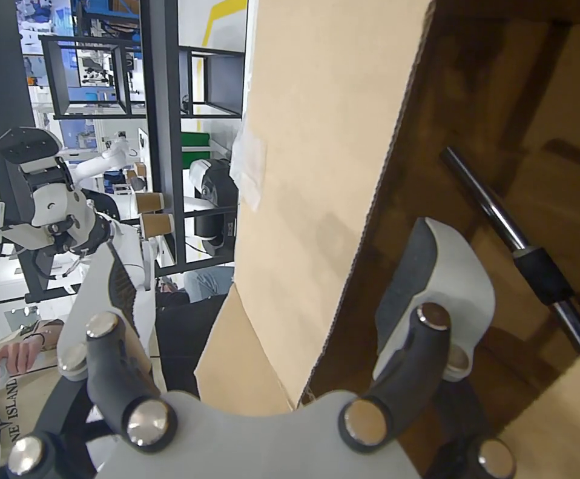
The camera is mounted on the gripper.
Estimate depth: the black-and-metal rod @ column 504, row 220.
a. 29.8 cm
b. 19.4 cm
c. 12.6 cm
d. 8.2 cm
b
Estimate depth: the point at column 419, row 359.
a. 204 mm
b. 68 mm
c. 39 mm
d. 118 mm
b
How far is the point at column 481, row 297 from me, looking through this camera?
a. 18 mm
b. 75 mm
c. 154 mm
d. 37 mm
b
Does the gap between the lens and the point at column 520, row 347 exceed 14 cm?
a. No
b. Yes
b
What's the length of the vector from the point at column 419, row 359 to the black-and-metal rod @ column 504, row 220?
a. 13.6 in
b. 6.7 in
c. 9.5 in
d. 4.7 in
b
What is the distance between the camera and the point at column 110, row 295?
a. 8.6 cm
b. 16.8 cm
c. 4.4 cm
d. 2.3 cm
a
